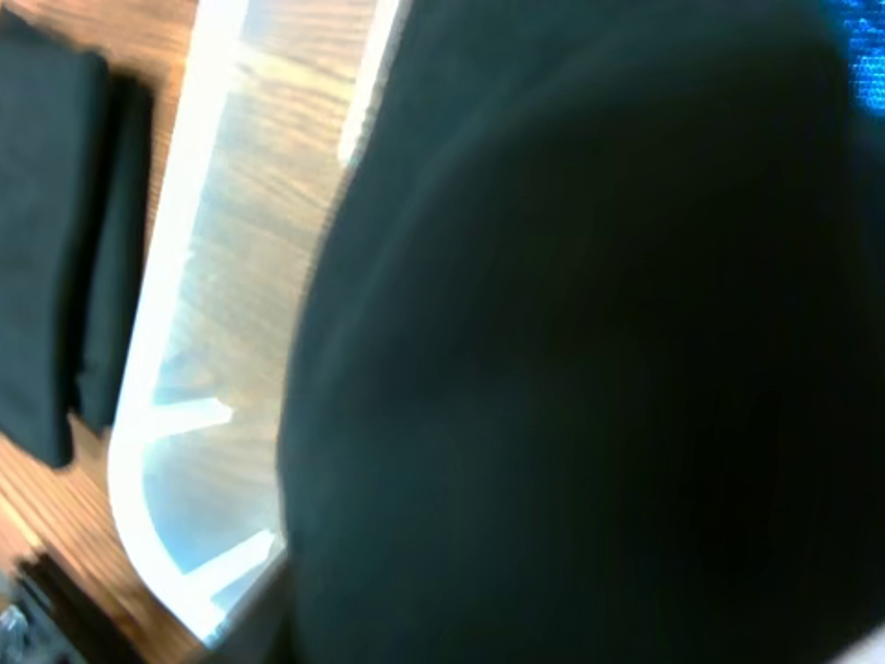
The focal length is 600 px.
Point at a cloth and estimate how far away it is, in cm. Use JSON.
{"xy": [50, 148], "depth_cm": 31.5}
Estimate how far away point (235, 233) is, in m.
0.298
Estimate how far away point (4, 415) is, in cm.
38.7
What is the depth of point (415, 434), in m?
0.074
